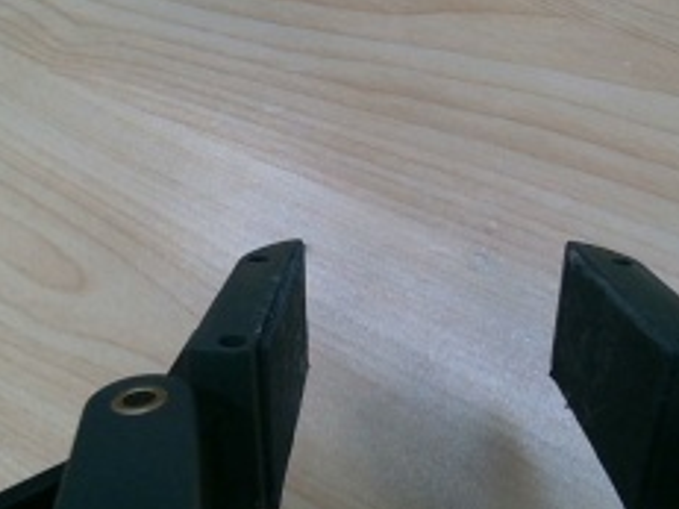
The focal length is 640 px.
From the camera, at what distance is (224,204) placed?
153 millimetres

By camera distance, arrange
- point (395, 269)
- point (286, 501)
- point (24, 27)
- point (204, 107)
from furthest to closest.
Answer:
point (24, 27), point (204, 107), point (395, 269), point (286, 501)

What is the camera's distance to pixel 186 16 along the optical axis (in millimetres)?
189

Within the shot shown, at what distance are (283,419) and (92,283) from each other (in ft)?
0.255

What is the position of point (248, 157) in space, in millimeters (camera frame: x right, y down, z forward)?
(-22, -24, 160)

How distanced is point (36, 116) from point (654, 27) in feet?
0.559

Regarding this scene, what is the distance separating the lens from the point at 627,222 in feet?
0.472

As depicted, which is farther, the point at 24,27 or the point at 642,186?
the point at 24,27

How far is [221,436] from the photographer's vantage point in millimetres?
74

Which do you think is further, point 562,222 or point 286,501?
point 562,222

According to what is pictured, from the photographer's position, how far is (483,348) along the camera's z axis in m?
0.129

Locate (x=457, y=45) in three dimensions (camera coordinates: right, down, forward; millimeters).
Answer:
(33, -58, 177)

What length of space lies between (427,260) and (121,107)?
91 mm

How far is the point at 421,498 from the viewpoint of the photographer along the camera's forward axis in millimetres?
115

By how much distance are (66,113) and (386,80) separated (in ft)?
0.275

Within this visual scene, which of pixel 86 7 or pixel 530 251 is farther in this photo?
pixel 86 7

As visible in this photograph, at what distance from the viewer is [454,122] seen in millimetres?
163

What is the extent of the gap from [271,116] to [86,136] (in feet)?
0.153

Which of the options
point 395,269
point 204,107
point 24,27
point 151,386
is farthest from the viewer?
point 24,27

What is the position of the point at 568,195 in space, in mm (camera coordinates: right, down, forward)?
(54, -14, 149)

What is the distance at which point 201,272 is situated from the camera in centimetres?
14.3

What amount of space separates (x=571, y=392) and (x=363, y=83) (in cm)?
10.6

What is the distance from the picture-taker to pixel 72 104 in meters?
0.173
